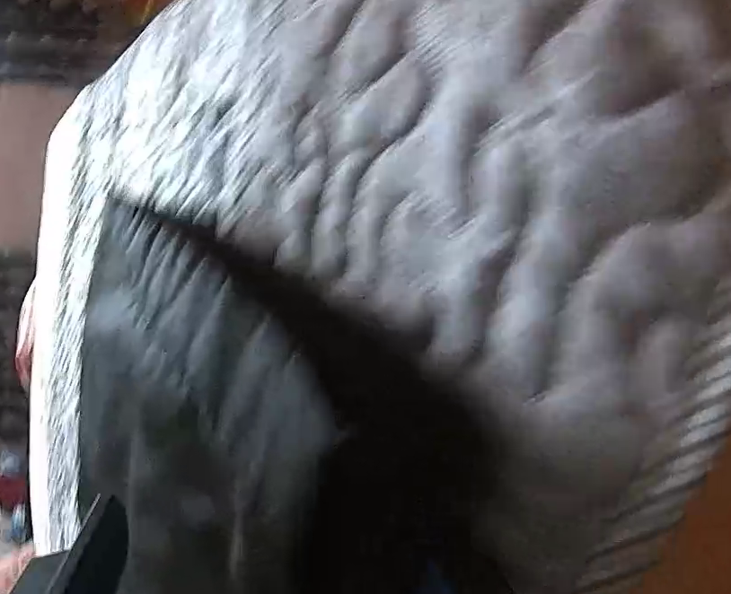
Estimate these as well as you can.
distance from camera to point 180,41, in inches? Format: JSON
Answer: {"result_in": 10.0}
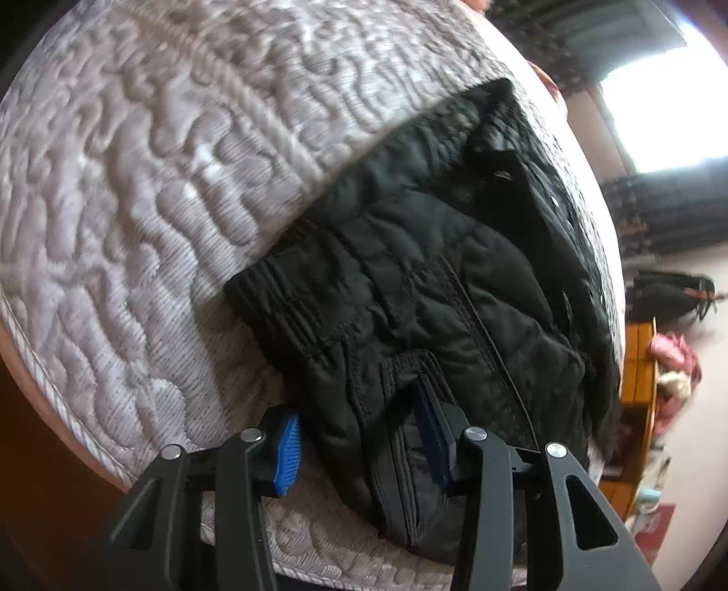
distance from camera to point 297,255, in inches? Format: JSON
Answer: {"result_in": 4.1}
